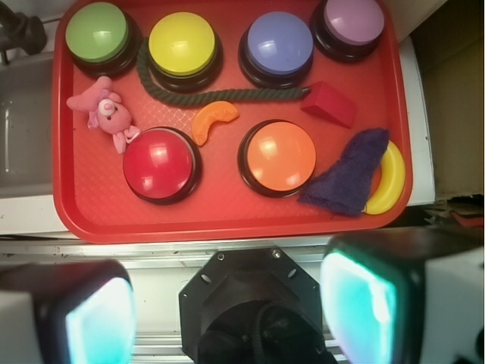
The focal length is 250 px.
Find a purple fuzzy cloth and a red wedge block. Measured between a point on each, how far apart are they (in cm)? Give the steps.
Purple fuzzy cloth: at (350, 173), depth ≈ 26.1 cm
Red wedge block: at (327, 103), depth ≈ 27.2 cm
Difference in the image plane ≈ 8.0 cm
Depth difference = 27.2 − 26.1 = 1.1 cm
Total distance = √(difference in the image plane² + depth difference²) = √(8.0² + 1.1²) = 8.1 cm
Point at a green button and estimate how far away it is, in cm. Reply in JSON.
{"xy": [97, 34], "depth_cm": 25.3}
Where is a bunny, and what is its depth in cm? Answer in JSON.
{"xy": [104, 111], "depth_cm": 25.3}
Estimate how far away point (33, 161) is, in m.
0.312
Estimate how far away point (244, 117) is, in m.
0.286
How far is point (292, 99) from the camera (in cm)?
28.8
